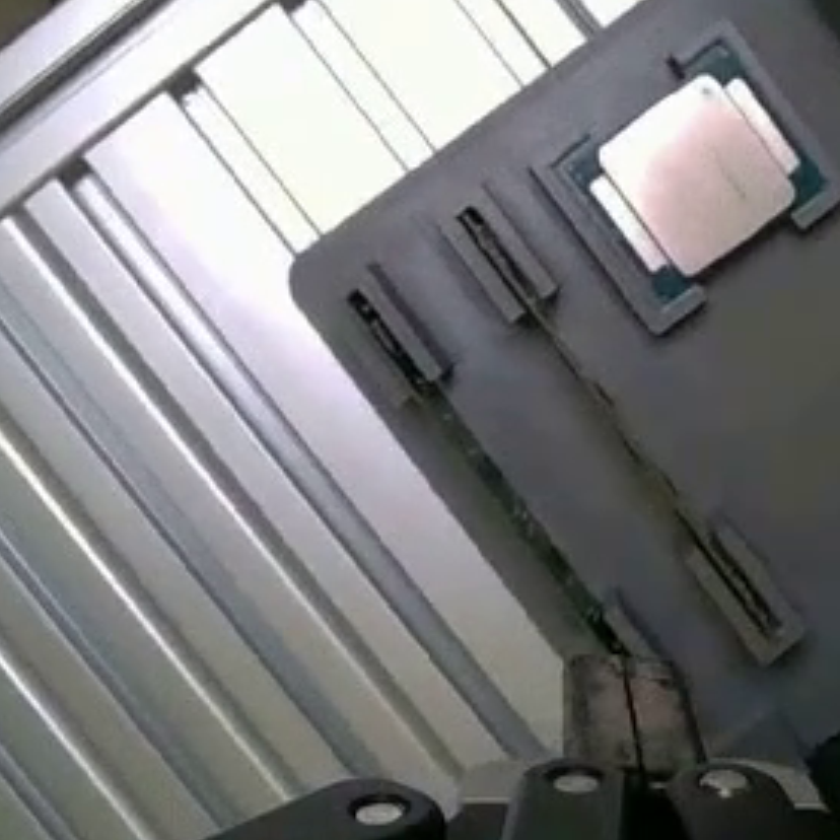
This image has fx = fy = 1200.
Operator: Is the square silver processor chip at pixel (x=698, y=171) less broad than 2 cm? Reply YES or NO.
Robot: NO.
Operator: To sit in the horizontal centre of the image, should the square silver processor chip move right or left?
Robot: Left.
